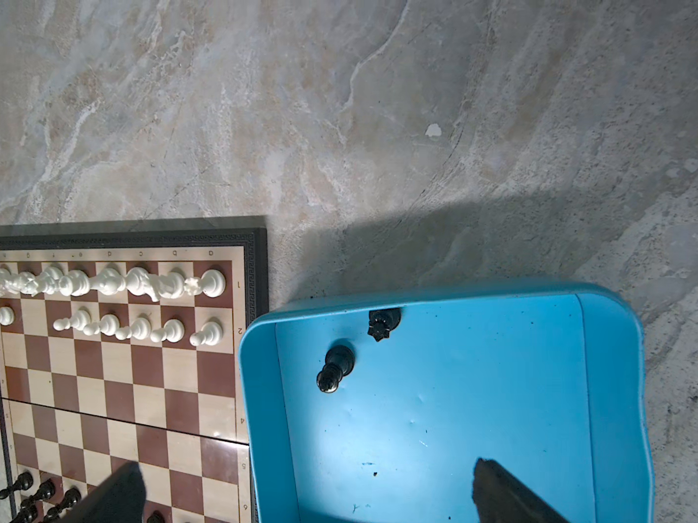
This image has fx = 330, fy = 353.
Input: Putting the white chessmen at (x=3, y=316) and the white pawn at (x=170, y=333) in a lunchbox without changing their sideways order in the image, on which side does the white pawn at (x=170, y=333) end up: right or left?
Output: right
Input: Should an alarm that triggers when the white chessmen is right of the gripper in the camera view stay silent?
Output: yes
Input: If you stood in front of the camera looking at it, would the white pawn at (x=170, y=333) be on your right?
Output: yes
